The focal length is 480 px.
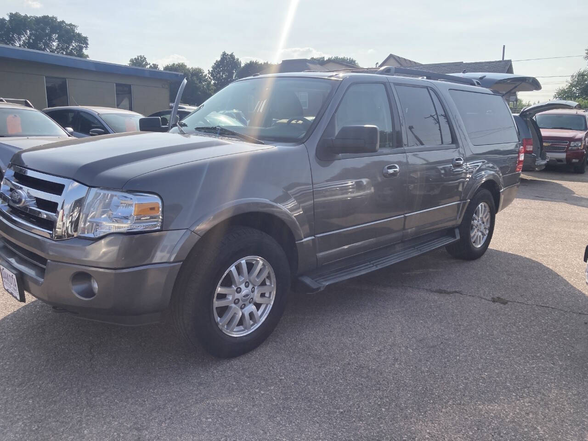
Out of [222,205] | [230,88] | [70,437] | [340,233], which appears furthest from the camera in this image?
[230,88]

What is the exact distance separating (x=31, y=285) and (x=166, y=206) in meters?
0.94

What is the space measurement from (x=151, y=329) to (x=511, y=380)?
2.47 metres

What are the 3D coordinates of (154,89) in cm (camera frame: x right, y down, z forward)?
(-597, -560, 2047)

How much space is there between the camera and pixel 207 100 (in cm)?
458

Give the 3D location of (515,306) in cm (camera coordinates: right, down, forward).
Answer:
(196, 76, 424)

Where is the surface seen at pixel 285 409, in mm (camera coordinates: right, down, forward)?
(-44, 1042, 2637)

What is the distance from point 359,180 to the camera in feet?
12.1

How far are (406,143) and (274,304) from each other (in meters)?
1.93

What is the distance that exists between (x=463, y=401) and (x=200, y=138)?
2463 millimetres

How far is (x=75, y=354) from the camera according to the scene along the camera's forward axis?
10.2ft

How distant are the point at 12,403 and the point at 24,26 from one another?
8728 centimetres

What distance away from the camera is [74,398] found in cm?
266

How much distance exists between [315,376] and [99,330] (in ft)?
5.27

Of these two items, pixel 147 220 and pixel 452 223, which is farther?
pixel 452 223

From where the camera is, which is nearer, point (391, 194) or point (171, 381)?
point (171, 381)

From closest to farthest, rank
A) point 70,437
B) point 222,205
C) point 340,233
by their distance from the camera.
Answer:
point 70,437
point 222,205
point 340,233

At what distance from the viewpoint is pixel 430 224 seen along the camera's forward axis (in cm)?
468

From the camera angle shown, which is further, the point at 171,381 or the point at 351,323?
the point at 351,323

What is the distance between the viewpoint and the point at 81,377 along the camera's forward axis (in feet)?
9.41

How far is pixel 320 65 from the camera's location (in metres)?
39.9

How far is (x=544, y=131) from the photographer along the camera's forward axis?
1580 cm

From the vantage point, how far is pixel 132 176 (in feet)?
8.64
